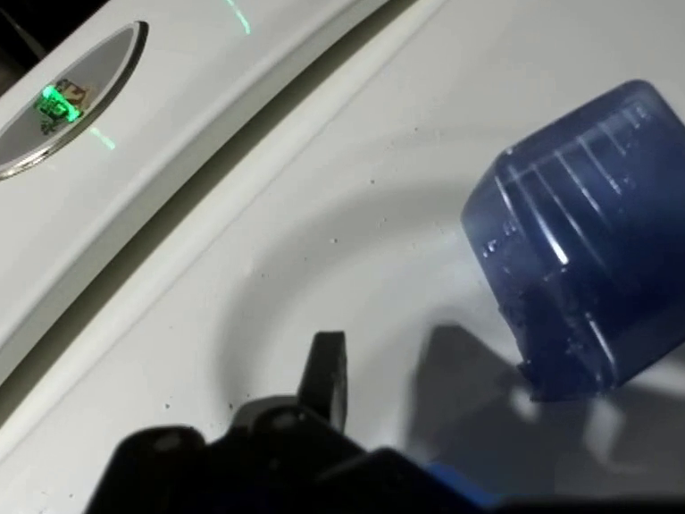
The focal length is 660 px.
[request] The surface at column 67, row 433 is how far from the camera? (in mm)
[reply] 204
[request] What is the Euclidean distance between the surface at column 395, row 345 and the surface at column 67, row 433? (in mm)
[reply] 102
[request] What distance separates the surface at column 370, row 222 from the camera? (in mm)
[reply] 214
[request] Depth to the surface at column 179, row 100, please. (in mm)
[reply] 243
